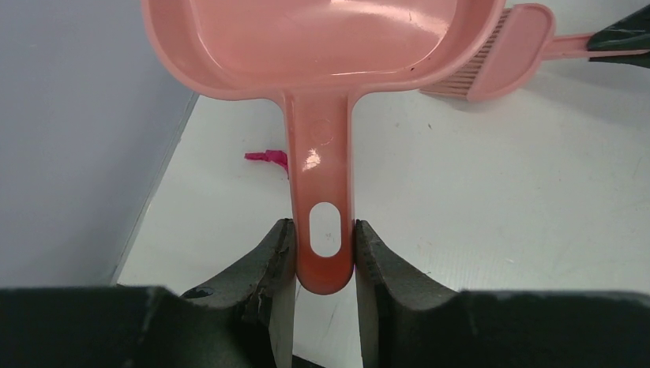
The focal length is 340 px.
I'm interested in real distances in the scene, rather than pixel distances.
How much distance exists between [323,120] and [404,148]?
269 millimetres

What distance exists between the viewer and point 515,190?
339 mm

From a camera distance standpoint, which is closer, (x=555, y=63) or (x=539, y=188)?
(x=539, y=188)

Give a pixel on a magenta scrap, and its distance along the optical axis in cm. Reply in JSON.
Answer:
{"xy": [267, 158], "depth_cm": 39.9}

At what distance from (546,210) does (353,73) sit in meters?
0.284

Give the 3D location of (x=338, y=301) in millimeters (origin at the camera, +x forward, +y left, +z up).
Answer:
(344, -15, -118)

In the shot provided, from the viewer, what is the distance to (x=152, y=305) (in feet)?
0.110

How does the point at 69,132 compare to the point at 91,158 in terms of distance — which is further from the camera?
the point at 91,158

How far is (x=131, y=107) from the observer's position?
418mm

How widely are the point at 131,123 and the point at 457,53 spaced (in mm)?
413

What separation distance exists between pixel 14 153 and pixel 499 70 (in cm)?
46.3

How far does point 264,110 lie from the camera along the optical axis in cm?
43.3

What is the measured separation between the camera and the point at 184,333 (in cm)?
3.9

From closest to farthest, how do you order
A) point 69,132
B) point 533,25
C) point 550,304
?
point 550,304 < point 533,25 < point 69,132

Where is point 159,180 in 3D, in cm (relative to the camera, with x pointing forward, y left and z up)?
(43.8, 20.8, 0.4)

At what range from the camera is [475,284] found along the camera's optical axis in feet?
1.054

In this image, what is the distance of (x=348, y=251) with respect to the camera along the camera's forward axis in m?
0.132

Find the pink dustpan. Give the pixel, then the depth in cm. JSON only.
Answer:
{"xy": [324, 40], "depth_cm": 14.8}

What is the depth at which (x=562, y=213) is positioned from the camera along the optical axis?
323mm
